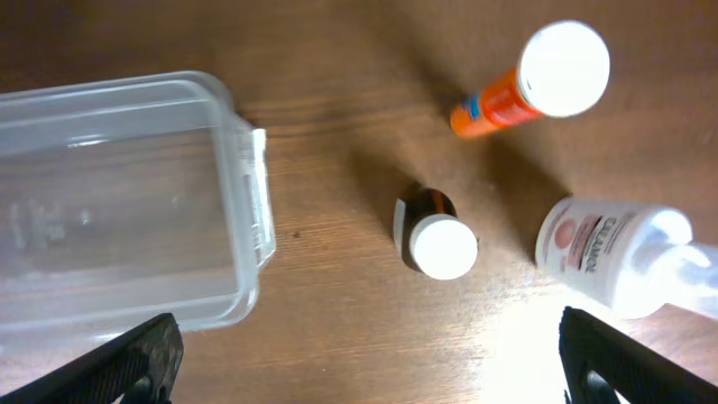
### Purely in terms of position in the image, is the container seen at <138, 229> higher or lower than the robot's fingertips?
higher

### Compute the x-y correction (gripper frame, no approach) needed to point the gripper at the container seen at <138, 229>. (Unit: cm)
left 17.4 cm and down 6.9 cm

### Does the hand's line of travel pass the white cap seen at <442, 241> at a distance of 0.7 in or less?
no

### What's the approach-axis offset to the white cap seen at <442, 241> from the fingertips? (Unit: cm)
about 7.6 cm

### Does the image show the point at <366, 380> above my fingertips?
no

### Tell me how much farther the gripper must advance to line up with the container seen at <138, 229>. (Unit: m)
about 0.179 m

